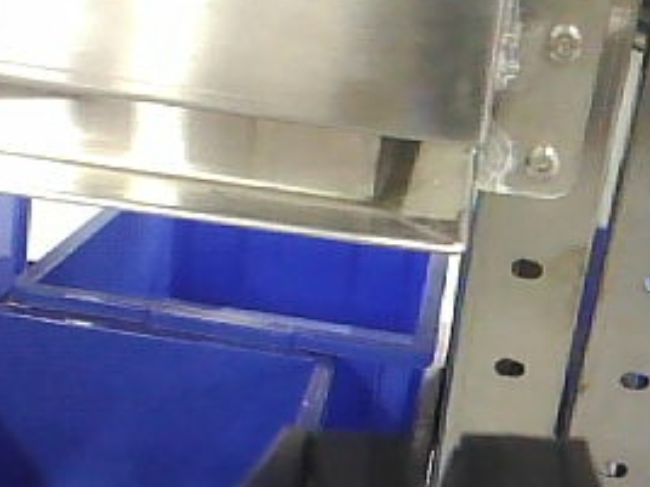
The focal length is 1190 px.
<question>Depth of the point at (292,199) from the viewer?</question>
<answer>365 mm</answer>
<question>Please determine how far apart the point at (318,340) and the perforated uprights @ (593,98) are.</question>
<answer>595 mm</answer>
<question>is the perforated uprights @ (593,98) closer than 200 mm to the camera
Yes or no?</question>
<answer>no</answer>
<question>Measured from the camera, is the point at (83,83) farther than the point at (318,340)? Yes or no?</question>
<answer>no</answer>
